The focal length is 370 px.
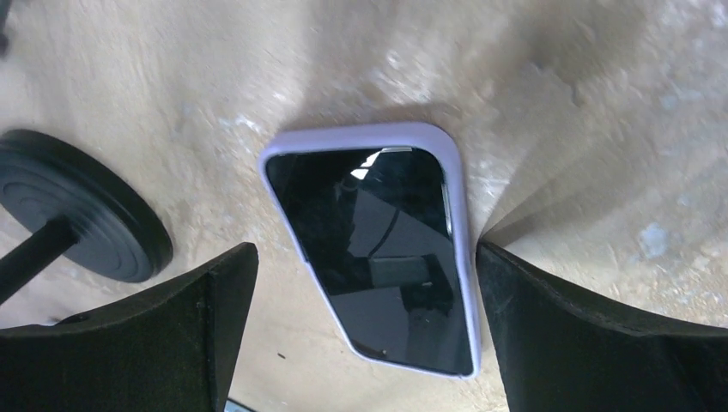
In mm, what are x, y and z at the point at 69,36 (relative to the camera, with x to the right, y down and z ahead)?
(-117, -68, 143)

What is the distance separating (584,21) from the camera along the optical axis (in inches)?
3.53

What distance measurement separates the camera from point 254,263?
0.145m

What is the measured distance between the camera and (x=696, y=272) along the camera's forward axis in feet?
0.419

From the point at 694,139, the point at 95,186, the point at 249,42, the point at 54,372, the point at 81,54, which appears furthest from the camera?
the point at 95,186

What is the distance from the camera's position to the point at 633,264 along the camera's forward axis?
0.439 ft

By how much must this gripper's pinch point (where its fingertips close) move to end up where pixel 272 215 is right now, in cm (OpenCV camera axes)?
(-4.6, -1.3, 3.0)

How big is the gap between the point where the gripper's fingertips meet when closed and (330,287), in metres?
0.039

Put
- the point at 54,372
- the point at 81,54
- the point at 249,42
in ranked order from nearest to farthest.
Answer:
the point at 54,372, the point at 249,42, the point at 81,54

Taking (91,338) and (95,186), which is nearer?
(91,338)

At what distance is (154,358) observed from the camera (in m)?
0.078

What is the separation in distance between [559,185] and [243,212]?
0.140 m

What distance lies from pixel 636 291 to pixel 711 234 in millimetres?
35

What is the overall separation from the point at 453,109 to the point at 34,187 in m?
0.222

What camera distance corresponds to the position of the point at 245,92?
5.31 inches

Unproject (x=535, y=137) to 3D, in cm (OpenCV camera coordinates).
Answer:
(5.0, -2.3, 11.3)

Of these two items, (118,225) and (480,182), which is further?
(118,225)

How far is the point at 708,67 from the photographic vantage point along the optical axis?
3.48 inches

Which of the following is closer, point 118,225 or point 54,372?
point 54,372

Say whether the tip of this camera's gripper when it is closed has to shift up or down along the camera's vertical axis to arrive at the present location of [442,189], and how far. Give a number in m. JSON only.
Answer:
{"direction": "up", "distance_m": 0.023}

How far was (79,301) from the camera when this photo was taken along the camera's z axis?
0.371 meters

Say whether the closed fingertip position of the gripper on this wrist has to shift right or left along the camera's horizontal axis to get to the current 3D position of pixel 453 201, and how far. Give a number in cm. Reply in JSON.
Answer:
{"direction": "right", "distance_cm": 2.9}

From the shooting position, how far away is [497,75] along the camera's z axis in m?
0.104

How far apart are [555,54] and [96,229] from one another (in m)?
0.237

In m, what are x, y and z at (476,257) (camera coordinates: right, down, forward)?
(0.043, 0.018, 0.154)

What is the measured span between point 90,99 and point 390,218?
14.4 centimetres

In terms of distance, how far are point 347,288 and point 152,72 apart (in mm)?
121
